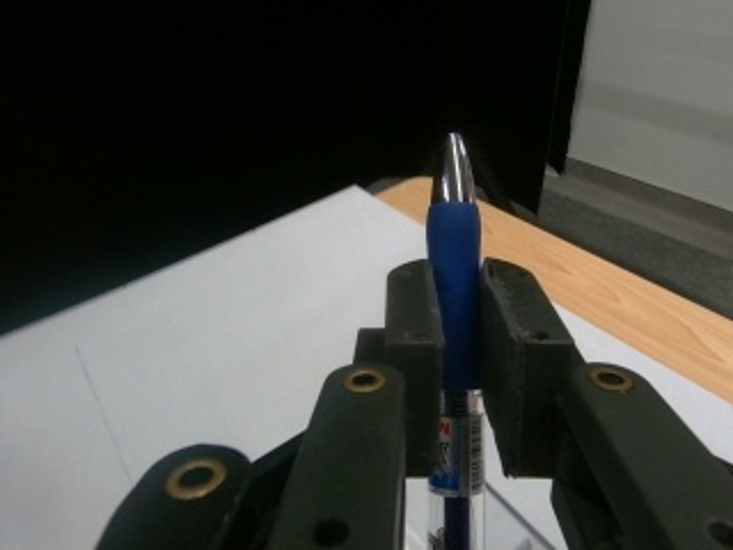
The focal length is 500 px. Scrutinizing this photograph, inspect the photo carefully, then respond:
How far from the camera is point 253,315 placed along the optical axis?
40.9cm

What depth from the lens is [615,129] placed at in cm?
151.6

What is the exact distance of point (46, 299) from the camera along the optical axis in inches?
19.55

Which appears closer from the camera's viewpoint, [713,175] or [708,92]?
[708,92]

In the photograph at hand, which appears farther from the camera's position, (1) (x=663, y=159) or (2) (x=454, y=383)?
(1) (x=663, y=159)

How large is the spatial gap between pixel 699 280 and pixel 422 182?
1.090m

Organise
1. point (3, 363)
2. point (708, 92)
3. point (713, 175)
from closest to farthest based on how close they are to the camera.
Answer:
point (3, 363), point (708, 92), point (713, 175)

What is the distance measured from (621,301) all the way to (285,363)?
0.274m

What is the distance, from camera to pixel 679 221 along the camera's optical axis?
1.485 meters

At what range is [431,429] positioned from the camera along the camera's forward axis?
0.074 m

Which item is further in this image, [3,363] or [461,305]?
[3,363]

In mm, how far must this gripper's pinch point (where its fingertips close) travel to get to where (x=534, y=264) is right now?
362

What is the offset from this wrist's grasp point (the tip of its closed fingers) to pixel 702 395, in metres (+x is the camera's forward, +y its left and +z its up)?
(0.179, -0.189, -0.069)

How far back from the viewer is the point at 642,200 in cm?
154.4

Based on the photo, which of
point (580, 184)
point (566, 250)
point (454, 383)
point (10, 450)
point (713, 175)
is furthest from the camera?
point (580, 184)

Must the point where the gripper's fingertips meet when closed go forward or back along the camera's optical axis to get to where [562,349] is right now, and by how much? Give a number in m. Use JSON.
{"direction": "back", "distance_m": 0.041}

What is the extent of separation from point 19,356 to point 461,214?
16.66 inches

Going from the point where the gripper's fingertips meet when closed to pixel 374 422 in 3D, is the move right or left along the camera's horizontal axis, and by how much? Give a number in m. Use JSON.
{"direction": "left", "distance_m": 0.018}

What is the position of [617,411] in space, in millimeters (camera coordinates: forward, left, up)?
(60, -32, -17)

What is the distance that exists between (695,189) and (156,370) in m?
1.571

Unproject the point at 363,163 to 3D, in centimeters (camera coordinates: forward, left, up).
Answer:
(78.1, 0.3, 17.3)

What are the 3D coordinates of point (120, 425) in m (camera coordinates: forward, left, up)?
(0.336, 0.158, -0.097)

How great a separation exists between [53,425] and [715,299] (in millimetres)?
1412

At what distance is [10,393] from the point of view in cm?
37.2

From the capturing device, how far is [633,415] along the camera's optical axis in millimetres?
59

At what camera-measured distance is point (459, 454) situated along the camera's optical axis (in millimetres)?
91

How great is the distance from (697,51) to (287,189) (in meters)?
1.229
